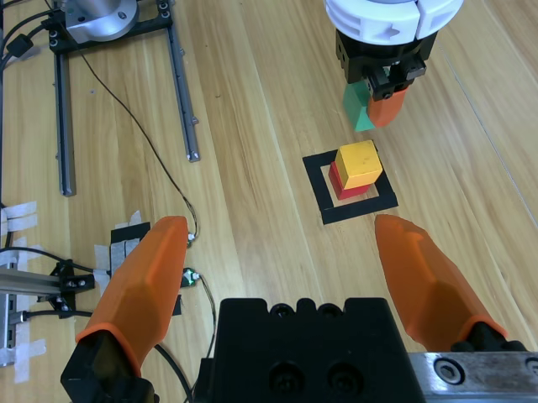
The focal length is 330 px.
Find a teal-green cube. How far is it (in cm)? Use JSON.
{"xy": [356, 94], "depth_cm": 29.7}
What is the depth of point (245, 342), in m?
0.072
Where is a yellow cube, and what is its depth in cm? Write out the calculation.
Location: (357, 161)
Edge pixels: (352, 144), (364, 185)
Apparent size = √((364 − 352)² + (185 − 144)²) = 43 px
Physical size ≈ 5.1 cm
Distance = focal length × physical size ÷ apparent size = 330 × 5.1 ÷ 43 = 39.1 cm
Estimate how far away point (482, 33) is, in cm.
50.6
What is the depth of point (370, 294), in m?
0.402
